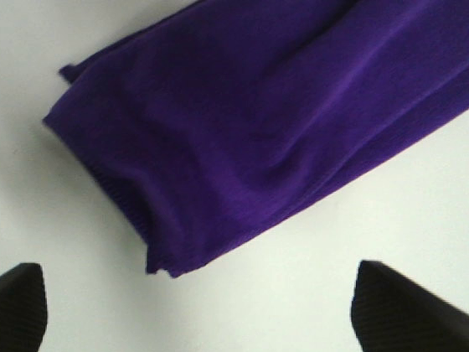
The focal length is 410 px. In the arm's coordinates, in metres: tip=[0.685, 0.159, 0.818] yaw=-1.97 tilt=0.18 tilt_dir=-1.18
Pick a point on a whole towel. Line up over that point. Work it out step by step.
Whole towel: at (229, 115)
Spot straight below the gripper: (178, 215)
Error right in the image ≈ 0.023 m
Error up in the image ≈ 0.046 m
Image right, in the arm's axes = (cos(yaw), sin(yaw)) = (cos(-1.97), sin(-1.97)) = (-0.389, -0.921)
Image up, in the arm's axes = (-sin(yaw), cos(yaw)) = (0.921, -0.389)
Move = error right · image right + error up · image up = 0.023 · (-0.389, -0.921) + 0.046 · (0.921, -0.389) = (0.033, -0.039) m
New position = tip + move = (0.685, 0.159) + (0.033, -0.039) = (0.718, 0.120) m
Length of the move = √(0.033² + (-0.039)²) = 0.051 m
Lined up before the move (within 0.02 m)? 0.051 ≥ 0.02, so no
